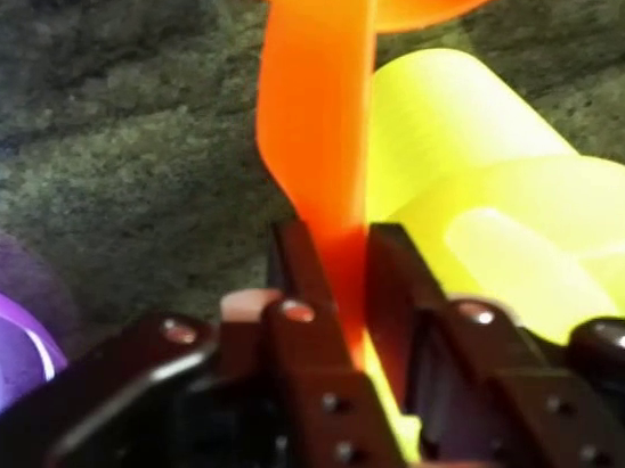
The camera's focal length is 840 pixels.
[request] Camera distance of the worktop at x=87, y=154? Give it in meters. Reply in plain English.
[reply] Roughly 0.297 metres from the viewpoint.
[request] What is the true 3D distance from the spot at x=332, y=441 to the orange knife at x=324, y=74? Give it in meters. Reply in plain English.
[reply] Somewhere around 0.085 metres.
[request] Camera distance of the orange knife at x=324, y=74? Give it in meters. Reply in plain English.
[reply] Looks like 0.160 metres.
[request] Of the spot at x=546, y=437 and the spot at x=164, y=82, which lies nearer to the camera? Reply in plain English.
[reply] The spot at x=546, y=437 sits closer.
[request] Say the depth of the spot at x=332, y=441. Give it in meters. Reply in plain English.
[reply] Roughly 0.093 metres.
